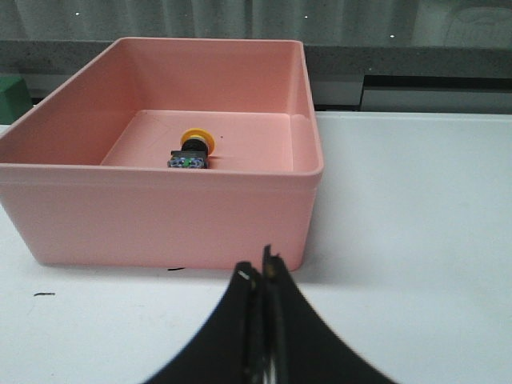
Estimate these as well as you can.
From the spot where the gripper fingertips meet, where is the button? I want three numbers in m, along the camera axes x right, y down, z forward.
[-0.067, -0.064, 0.294]
